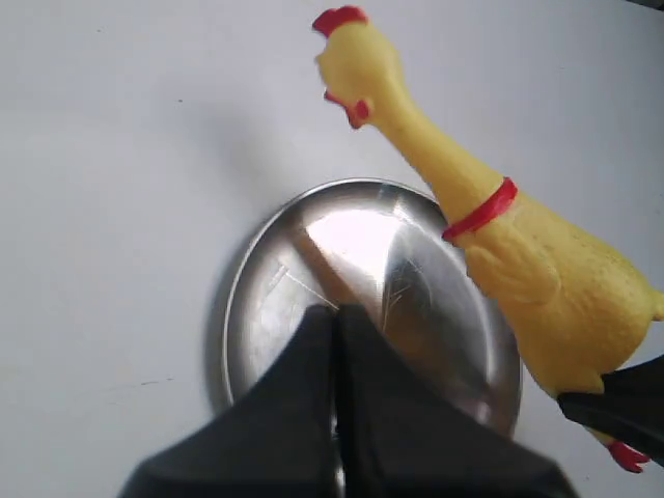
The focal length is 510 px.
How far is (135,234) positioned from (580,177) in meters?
0.443

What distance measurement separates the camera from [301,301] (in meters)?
0.371

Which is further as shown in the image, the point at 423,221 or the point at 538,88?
the point at 538,88

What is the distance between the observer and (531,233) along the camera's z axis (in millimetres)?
225

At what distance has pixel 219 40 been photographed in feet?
1.337

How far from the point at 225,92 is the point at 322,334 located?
1.103 ft

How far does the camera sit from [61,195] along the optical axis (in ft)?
1.102

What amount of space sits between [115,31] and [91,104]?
60 mm

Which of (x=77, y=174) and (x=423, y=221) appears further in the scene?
(x=423, y=221)

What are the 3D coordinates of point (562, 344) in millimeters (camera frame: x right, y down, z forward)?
(101, 52, 224)

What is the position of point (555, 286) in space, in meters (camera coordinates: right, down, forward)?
(0.096, 0.026, 0.219)

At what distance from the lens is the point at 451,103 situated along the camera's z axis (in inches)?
19.18

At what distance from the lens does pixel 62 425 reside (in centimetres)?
30.5

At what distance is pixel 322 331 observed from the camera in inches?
3.96

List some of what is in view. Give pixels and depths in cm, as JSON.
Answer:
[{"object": "chicken", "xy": [540, 280], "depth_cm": 22.0}, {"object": "plate", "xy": [296, 259], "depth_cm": 37.6}]

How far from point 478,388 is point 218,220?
24.7cm

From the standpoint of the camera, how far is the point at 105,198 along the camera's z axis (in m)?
0.347

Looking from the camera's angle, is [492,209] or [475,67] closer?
[492,209]
